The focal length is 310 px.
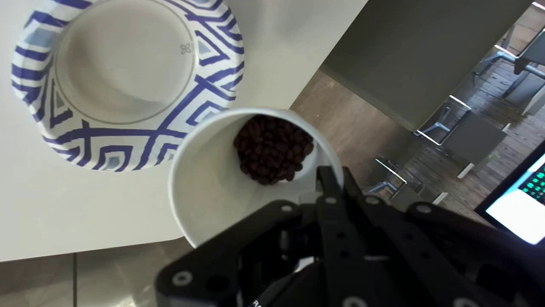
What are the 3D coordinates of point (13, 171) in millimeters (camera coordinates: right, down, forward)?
(-190, 12, 227)

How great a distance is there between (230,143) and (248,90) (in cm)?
12.9

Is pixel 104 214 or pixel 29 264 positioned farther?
pixel 29 264

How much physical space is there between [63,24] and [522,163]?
468.3cm

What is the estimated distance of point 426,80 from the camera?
558 millimetres

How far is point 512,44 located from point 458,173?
5.441 ft

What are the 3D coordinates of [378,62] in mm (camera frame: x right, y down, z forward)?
(196, -174, 594)

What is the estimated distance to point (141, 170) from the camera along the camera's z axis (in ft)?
1.002

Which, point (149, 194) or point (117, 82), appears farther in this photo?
point (149, 194)

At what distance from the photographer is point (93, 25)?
197mm

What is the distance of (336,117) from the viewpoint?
2.309 m

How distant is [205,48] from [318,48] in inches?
6.18

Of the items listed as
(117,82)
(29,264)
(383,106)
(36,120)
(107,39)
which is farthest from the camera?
(29,264)

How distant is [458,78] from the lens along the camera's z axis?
53.9 cm

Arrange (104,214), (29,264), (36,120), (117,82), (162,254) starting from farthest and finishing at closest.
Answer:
(162,254) → (29,264) → (104,214) → (117,82) → (36,120)

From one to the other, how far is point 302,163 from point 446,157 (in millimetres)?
4507

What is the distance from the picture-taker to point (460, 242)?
10.6 centimetres

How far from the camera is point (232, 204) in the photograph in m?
0.208

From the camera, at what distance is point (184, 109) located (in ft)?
0.902

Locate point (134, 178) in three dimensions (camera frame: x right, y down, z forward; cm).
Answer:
(-13.7, 2.3, 30.5)

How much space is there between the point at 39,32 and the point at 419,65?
1.846ft

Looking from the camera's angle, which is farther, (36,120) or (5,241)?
(5,241)

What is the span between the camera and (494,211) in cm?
393.5
